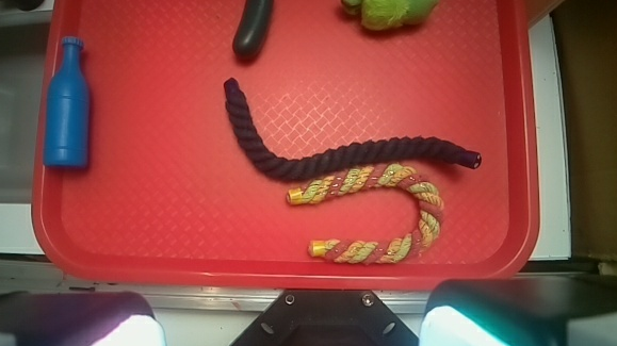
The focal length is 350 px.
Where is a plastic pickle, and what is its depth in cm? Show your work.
Pixel: (253, 18)
Opposite edges: (241, 14), (270, 23)
Size in the image = √((270 - 241)² + (23 - 14)²) = 30 px
Physical size ≈ 2.5 cm
Distance from the camera = focal length · physical size / size in the image = 350 · 2.5 / 30 = 29.2 cm
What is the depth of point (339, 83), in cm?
29.8
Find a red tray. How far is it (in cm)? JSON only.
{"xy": [276, 270], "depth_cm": 27.5}
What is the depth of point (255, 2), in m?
0.29
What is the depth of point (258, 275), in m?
0.27
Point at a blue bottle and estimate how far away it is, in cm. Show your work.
Pixel: (67, 103)
Opposite edges: (47, 101), (89, 102)
Size in the image = √((89 - 47)² + (102 - 101)²) = 42 px
Physical size ≈ 3.2 cm
Distance from the camera = focal length · physical size / size in the image = 350 · 3.2 / 42 = 26.7 cm
